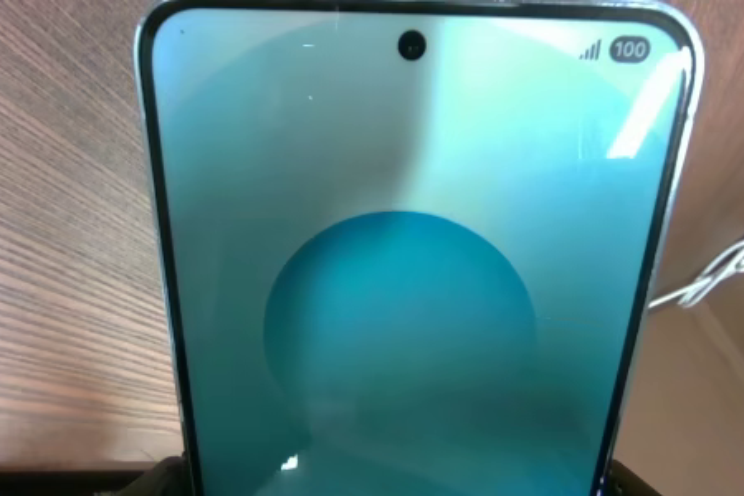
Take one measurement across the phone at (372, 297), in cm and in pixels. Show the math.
Actual size ≈ 6.9 cm
Endpoints: (166, 297), (645, 297)
Size in the image = 645 − 166 = 479 px
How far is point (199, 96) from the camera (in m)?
0.067
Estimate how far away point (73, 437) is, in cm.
39.2
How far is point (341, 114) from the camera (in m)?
0.068
